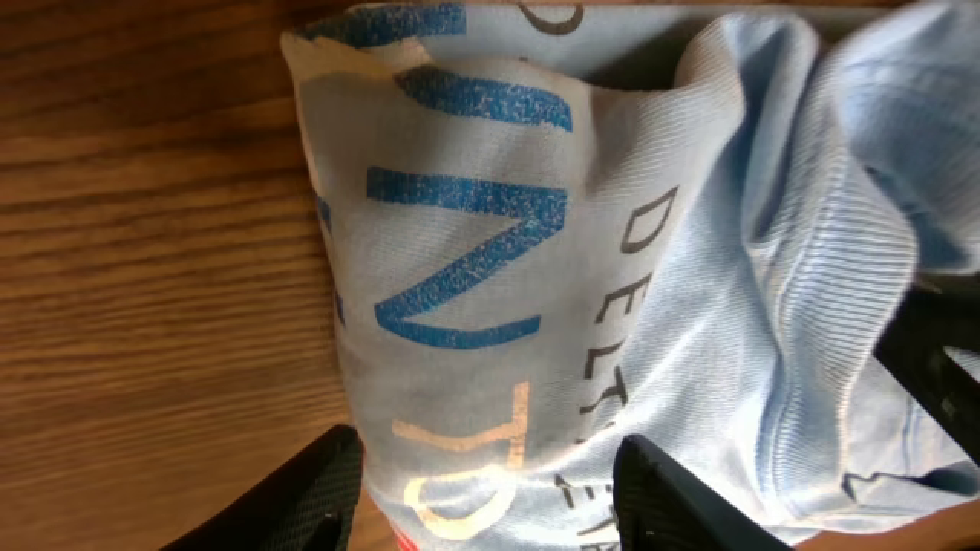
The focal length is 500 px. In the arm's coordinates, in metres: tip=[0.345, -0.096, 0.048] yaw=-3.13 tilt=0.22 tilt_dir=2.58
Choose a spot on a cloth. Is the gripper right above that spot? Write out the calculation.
Cloth: at (648, 192)
Spot straight below the gripper: (474, 394)
Gap right in the picture ≈ 0.031 m
Gap up in the picture ≈ 0.046 m
Picture right, in the arm's axes = (cos(yaw), sin(yaw)) = (cos(-3.13), sin(-3.13)) = (-1.000, -0.012)
Picture up, in the arm's axes = (-sin(yaw), cos(yaw)) = (0.012, -1.000)
Move = gap right × picture right + gap up × picture up = 0.031 × (-1.000, -0.012) + 0.046 × (0.012, -1.000) = (-0.030, -0.046) m
Target = tip + move = (0.345, -0.096) + (-0.030, -0.046) = (0.315, -0.142) m
Distance to move = √((-0.030)² + (-0.046)²) = 0.055 m
Lined up (within 0.02 m)? 0.055 ≥ 0.02, so no
